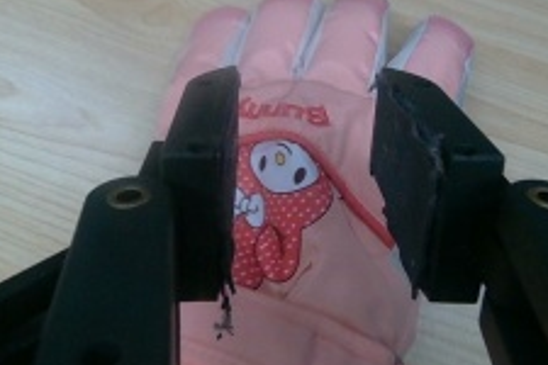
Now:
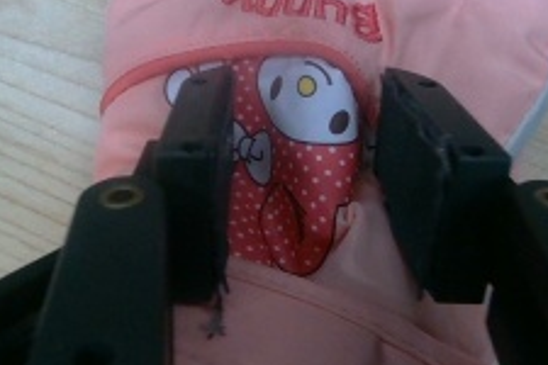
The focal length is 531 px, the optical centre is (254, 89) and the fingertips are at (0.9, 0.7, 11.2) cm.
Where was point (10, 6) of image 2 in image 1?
[87, 126]
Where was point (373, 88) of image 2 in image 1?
[325, 154]
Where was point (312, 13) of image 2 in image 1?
[281, 114]
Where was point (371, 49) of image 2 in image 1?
[322, 131]
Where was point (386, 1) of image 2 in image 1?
[330, 105]
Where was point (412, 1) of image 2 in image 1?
[348, 106]
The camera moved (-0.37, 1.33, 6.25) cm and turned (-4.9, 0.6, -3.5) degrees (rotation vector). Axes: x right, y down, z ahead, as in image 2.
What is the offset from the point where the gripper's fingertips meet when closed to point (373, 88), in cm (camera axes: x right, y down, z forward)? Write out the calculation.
Same point in image 1: (325, 154)
Lens distortion: small
With the camera's turn undone = (325, 154) rotated by (4.9, -0.6, 3.5) degrees = (316, 112)
Disparity in x = 316 - 373 = -57 px
Pixels from centre = 316 - 254 = 62 px
Depth = (focal length * move right - pixels from centre * move ahead) / disparity = (531 * (-0.37) - 62 * 6.25) / (-57) = (-196.47 - 387.5) / (-57) = -583.97 / (-57) = 10.2 cm
Right of the camera = (x - centre x) * depth / focal length = (373 - 254) * 10.2 / 531 = 2.3 cm
Down from the camera = (y - centre y) * depth / focal length = (88 - 89) * 10.2 / 531 = 0.0 cm
Offset = (right, down, depth) - fingertips = (2.3, 0.0, 10.2) - (0.9, 0.7, 11.2) = (1.4, -0.7, -1.0) cm
Between the fingers? yes
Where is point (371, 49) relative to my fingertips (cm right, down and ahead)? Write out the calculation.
Same point in image 1: (322, 131)
Lens distortion: small
With the camera's turn undone = (322, 131) rotated by (4.9, -0.6, 3.5) degrees = (315, 89)
Disparity in x = 315 - 371 = -56 px
Pixels from centre = 315 - 254 = 61 px
Depth = (focal length * move right - pixels from centre * move ahead) / disparity = (531 * (-0.37) - 61 * 6.25) / (-56) = (-196.47 - 381.25) / (-56) = -577.72 / (-56) = 10.3 cm
Right of the camera = (x - centre x) * depth / focal length = (371 - 254) * 10.3 / 531 = 2.3 cm
Down from the camera = (y - centre y) * depth / focal length = (49 - 89) * 10.3 / 531 = -0.8 cm
Offset = (right, down, depth) - fingertips = (2.3, -0.8, 10.3) - (0.9, 0.7, 11.2) = (1.4, -1.5, -0.9) cm
Between the fingers? maybe
